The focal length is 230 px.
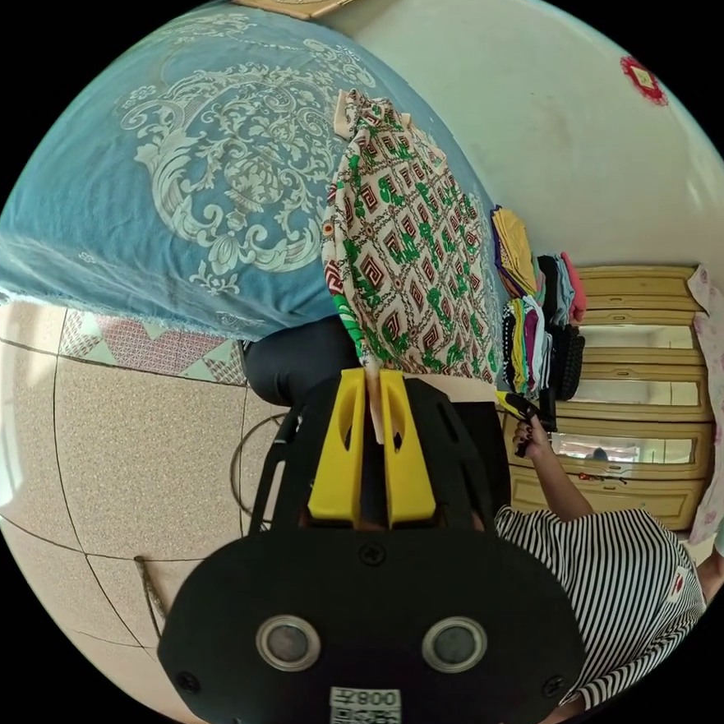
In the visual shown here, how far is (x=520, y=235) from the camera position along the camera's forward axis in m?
1.241

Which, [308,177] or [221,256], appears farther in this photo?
[308,177]

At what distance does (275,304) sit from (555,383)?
70.43 inches

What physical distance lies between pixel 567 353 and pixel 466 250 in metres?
1.197

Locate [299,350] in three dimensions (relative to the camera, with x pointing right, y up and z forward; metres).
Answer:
(-0.125, 0.024, 0.453)

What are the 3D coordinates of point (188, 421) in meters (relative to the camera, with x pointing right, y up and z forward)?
(-0.715, -0.227, 0.773)

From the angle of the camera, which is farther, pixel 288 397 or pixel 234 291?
pixel 288 397

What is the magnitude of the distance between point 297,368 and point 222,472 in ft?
2.582

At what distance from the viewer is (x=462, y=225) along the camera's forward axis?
81.0 cm

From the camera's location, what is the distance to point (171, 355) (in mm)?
743

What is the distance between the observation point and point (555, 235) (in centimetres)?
133.9

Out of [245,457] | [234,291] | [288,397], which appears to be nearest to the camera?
[234,291]

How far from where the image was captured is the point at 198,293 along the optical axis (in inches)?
12.03

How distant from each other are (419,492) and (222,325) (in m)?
0.581

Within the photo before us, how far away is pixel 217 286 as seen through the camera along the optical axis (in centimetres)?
29.1

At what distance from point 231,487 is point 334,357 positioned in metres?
0.919

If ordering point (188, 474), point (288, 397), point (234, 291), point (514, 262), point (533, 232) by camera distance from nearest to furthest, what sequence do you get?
1. point (234, 291)
2. point (288, 397)
3. point (188, 474)
4. point (514, 262)
5. point (533, 232)

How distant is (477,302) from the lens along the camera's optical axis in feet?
2.789

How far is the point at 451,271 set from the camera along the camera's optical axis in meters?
0.702

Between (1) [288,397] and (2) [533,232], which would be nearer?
(1) [288,397]

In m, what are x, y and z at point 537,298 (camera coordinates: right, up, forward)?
(1.283, 0.494, 1.374)

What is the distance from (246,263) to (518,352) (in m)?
1.317

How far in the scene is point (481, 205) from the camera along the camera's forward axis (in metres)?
1.095
